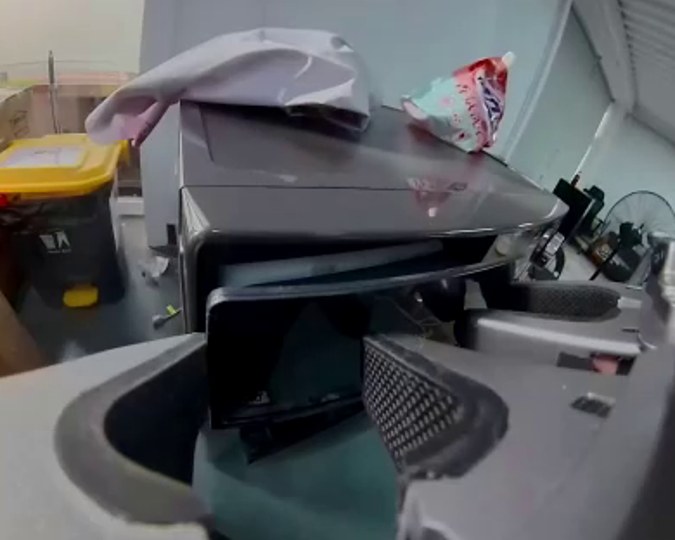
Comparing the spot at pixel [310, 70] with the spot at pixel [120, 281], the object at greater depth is the spot at pixel [120, 281].
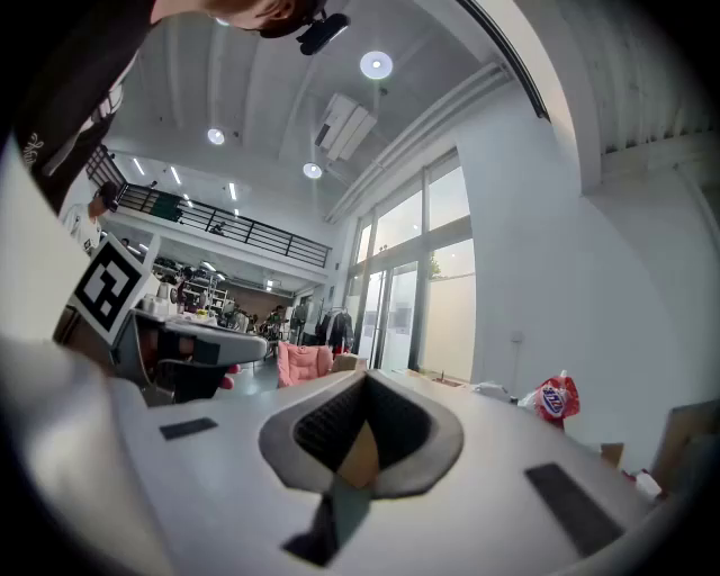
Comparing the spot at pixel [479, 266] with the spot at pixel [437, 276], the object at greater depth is the spot at pixel [437, 276].
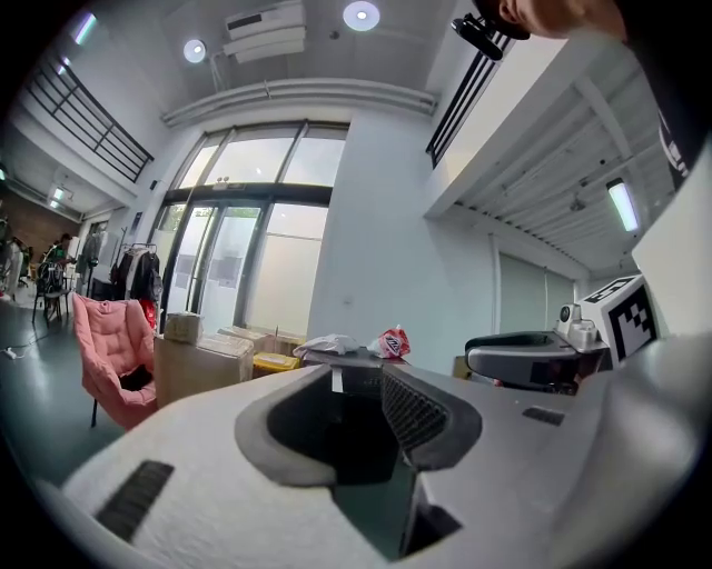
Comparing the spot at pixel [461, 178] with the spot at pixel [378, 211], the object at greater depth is the spot at pixel [378, 211].
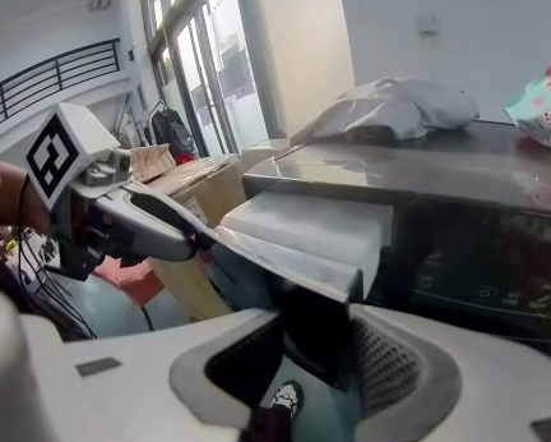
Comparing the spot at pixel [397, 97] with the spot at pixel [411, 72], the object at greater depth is the spot at pixel [411, 72].
